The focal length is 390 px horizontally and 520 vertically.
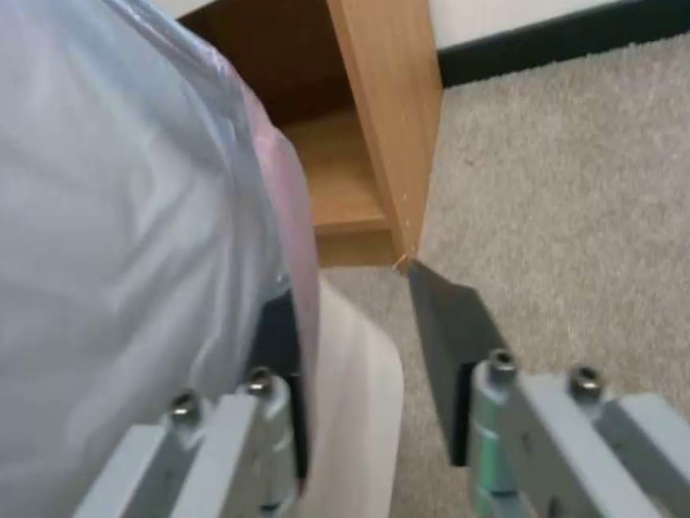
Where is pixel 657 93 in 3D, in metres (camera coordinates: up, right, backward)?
(0.167, 0.418, -0.530)

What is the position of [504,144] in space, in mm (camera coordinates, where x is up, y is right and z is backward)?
(126, 233, -578)

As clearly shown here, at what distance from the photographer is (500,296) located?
44.3 centimetres

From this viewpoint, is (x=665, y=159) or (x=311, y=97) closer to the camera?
(x=665, y=159)

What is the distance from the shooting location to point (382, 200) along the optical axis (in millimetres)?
439

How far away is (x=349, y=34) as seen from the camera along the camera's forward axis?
1.120ft

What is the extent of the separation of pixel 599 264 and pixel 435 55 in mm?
367

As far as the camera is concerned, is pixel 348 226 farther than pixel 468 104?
No

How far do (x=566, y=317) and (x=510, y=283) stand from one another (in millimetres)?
64

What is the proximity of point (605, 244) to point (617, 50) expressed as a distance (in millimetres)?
313

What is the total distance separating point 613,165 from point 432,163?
23.1 centimetres

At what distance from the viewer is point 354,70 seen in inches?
14.12

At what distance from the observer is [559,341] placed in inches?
15.46

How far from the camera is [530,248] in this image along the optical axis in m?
0.465

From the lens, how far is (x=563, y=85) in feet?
1.989

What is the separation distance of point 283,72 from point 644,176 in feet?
1.901

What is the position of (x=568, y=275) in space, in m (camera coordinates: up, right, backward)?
(-0.013, 0.242, -0.430)

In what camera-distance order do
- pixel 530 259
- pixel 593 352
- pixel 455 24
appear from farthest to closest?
pixel 455 24
pixel 530 259
pixel 593 352

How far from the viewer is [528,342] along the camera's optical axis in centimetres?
40.2

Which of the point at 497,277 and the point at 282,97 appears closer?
the point at 497,277

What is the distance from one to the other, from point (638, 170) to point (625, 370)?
0.218 metres

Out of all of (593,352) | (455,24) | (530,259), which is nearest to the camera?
(593,352)

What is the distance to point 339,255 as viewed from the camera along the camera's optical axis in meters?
0.536
